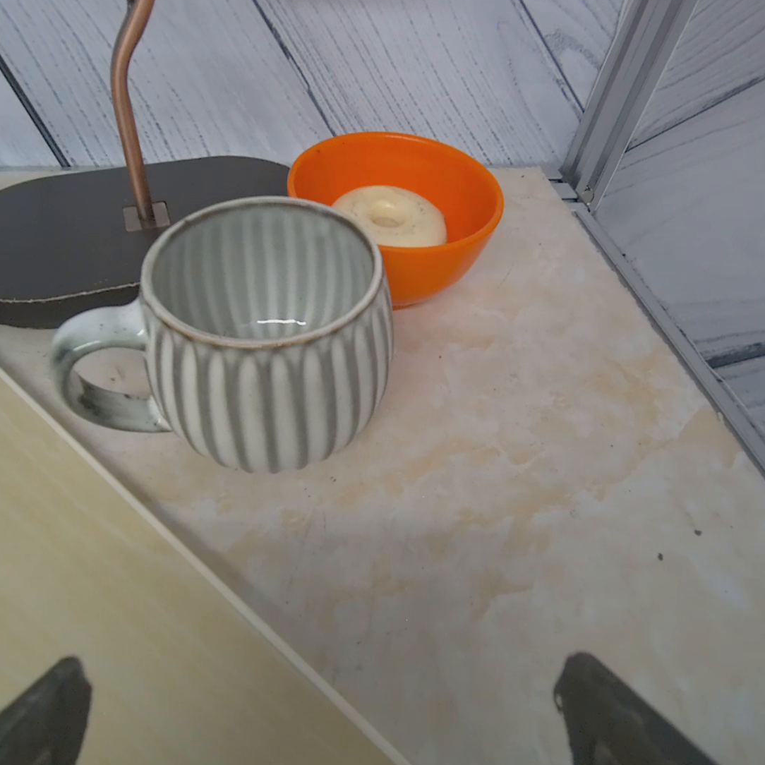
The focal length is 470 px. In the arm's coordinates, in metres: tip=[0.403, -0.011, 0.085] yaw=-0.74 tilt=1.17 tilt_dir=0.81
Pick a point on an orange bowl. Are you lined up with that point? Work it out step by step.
Orange bowl: pixel (463, 260)
Where the gripper would land if lowered vertically: (319, 720)
Error right in the picture ≈ 0.068 m
Error up in the picture ≈ 0.181 m
Picture right, in the arm's axes = (cos(yaw), sin(yaw)) = (cos(-0.74), sin(-0.74)) = (0.738, -0.674)
Picture up, in the arm's axes = (-sin(yaw), cos(yaw)) = (0.674, 0.738)
Move = error right × picture right + error up × picture up = 0.068 × (0.738, -0.674) + 0.181 × (0.674, 0.738) = (0.172, 0.088) m
New position = tip + move = (0.403, -0.011) + (0.172, 0.088) = (0.575, 0.077) m
Distance to move = √(0.172² + 0.088²) = 0.193 m
Lined up (within 0.02 m)? 0.193 ≥ 0.02, so no
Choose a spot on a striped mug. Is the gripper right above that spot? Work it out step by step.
Striped mug: pixel (267, 356)
Where the gripper would land if lowered vertically: (319, 720)
Error right in the picture ≈ -0.020 m
Error up in the picture ≈ 0.077 m
Picture right, in the arm's axes = (cos(yaw), sin(yaw)) = (cos(-0.74), sin(-0.74)) = (0.738, -0.674)
Picture up, in the arm's axes = (-sin(yaw), cos(yaw)) = (0.674, 0.738)
Move = error right × picture right + error up × picture up = -0.020 × (0.738, -0.674) + 0.077 × (0.674, 0.738) = (0.037, 0.070) m
New position = tip + move = (0.403, -0.011) + (0.037, 0.070) = (0.440, 0.059) m
Distance to move = √(0.037² + 0.070²) = 0.079 m
Lined up (within 0.02 m)? 0.079 ≥ 0.02, so no
